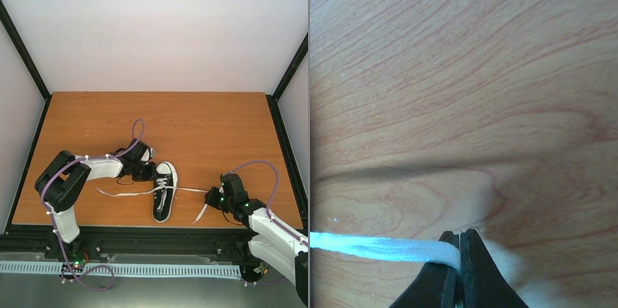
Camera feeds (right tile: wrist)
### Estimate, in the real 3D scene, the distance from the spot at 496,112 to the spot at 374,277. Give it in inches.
approx. 5 inches

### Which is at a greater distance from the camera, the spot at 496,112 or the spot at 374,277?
the spot at 374,277

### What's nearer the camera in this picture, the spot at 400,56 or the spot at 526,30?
the spot at 526,30

